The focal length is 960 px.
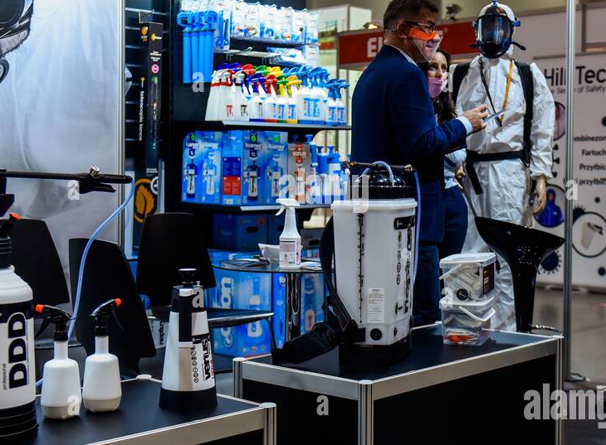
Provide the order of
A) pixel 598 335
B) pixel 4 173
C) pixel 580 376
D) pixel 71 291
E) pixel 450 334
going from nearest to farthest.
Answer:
pixel 4 173
pixel 450 334
pixel 71 291
pixel 580 376
pixel 598 335

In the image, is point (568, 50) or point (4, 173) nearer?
point (4, 173)

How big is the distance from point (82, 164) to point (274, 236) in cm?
134

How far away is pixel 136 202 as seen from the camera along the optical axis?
543cm

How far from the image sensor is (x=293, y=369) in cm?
264

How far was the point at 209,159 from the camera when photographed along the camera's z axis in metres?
5.39

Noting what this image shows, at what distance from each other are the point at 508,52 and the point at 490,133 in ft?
1.48

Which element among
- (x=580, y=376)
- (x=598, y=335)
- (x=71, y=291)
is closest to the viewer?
(x=71, y=291)

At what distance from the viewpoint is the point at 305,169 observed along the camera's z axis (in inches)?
221

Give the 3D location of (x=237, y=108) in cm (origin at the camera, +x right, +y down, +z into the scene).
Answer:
(-35, -62, 524)

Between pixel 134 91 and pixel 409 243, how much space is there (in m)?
3.01

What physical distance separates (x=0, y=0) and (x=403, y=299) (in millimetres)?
2783

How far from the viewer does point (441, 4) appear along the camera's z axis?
1676 centimetres

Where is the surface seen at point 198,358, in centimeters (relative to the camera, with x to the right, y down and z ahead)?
(-21, 27, 194)

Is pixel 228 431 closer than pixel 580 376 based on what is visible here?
Yes

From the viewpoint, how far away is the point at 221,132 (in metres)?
5.43

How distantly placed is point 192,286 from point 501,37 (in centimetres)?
312

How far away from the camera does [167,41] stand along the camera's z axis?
554cm

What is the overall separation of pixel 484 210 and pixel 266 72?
150 cm

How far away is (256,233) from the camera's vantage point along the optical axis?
558 cm

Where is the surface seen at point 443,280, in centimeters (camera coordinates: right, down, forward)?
(45, 19, 310)

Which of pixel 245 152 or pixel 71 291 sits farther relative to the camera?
pixel 245 152

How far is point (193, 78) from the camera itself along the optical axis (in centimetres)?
544
